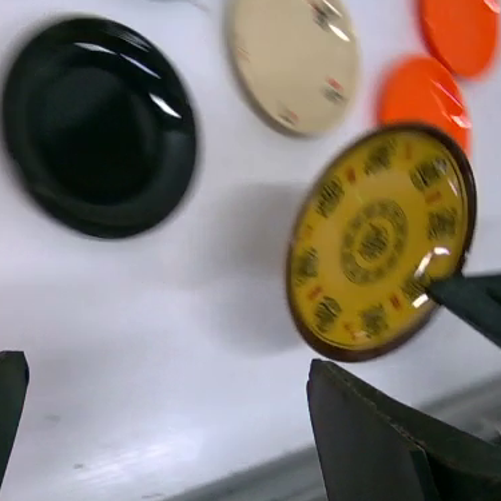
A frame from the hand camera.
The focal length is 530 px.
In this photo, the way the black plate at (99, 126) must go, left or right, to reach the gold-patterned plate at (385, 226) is right.
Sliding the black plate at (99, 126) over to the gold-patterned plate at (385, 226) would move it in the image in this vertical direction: down.
